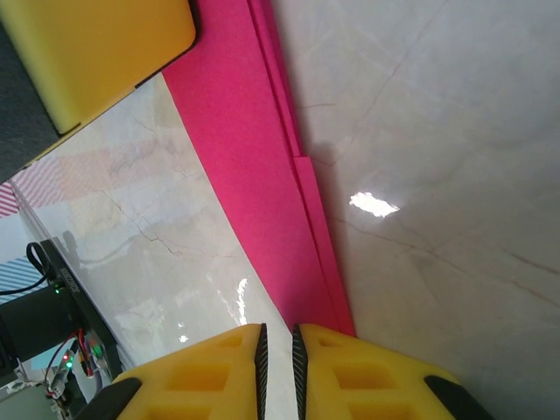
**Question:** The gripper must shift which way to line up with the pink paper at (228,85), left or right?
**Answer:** I'd say left.

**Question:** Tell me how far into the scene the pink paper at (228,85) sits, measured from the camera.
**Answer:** Estimated at 80 mm.

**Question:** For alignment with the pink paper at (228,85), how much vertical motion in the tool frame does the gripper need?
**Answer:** 64 mm up relative to the gripper axis.

